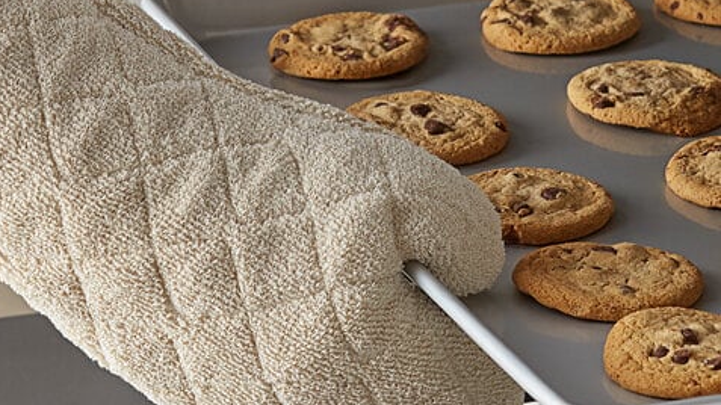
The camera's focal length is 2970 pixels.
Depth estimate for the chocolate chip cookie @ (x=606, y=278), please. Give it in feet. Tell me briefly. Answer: 4.3 ft or so.
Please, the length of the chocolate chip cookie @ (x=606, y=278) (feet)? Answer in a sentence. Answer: I'd put the chocolate chip cookie @ (x=606, y=278) at 0.3 ft.
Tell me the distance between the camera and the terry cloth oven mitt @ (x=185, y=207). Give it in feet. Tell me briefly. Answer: Approximately 3.9 ft.
